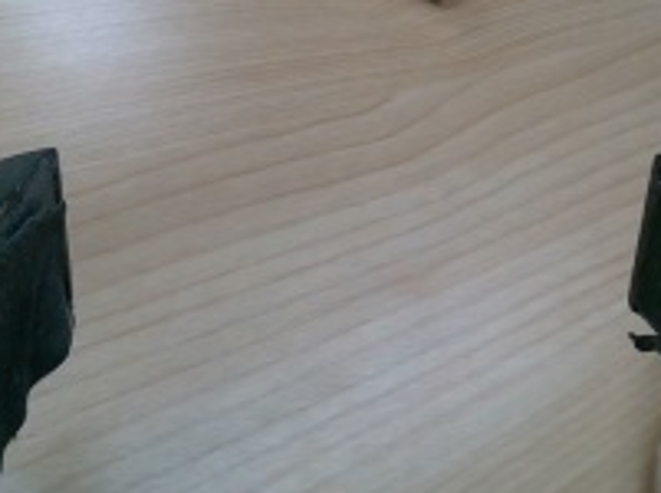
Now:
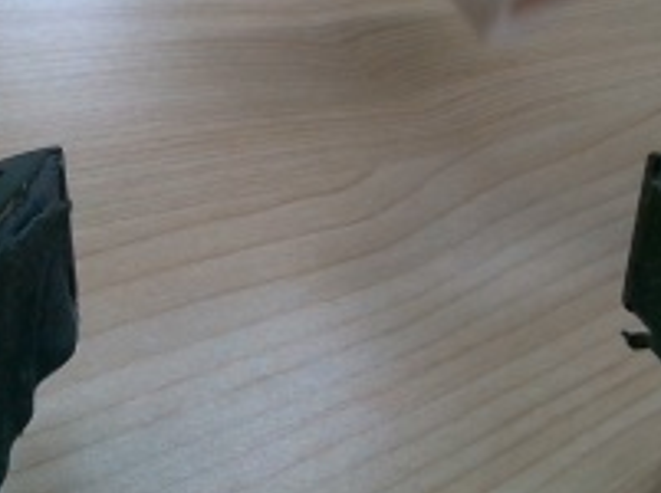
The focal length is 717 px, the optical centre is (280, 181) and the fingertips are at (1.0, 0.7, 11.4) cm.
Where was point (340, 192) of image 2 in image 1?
[358, 115]
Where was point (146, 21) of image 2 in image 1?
out of view
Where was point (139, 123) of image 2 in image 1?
[175, 63]
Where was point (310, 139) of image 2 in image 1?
[330, 73]
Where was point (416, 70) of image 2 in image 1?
[430, 8]
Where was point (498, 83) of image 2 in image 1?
[509, 16]
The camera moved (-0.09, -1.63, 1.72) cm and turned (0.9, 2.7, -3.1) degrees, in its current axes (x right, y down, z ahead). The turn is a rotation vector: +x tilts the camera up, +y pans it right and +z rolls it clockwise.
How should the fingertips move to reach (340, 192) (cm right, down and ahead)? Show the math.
In image 1: (358, 115)
Lens distortion: small
With the camera's turn undone = (358, 115) rotated by (-0.9, -2.7, 3.1) degrees = (327, 130)
Disparity in y = 130 - 192 = -62 px
Pixels from centre = 130 - 181 = -51 px
Depth = (focal length · move down - pixels from centre · move ahead) / disparity = (717 · (-1.63) - (-51) · 1.72) / (-62) = (-1168.71 - (-87.72)) / (-62) = -1080.99 / (-62) = 17.4 cm
Right of the camera = (x - centre x) · depth / focal length = (340 - 280) · 17.4 / 717 = 1.5 cm
Down from the camera = (y - centre y) · depth / focal length = (192 - 181) · 17.4 / 717 = 0.3 cm
Offset = (right, down, depth) - fingertips = (1.5, 0.3, 17.4) - (1.0, 0.7, 11.4) = (0.5, -0.4, 6.0) cm
Between the fingers? no
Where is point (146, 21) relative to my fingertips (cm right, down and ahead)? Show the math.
In image 1: out of view, so can't triangulate
Estimated depth ≈ 20.0 cm
Right of the camera = (x - centre x) · depth / focal length = (146 - 280) · 20.0 / 717 = -3.7 cm
Down from the camera = (y - centre y) · depth / focal length = (21 - 181) · 20.0 / 717 = -4.5 cm
Offset = (right, down, depth) - fingertips = (-3.7, -4.5, 20.0) - (1.0, 0.7, 11.4) = (-4.7, -5.2, 8.6) cm
Between the fingers? no
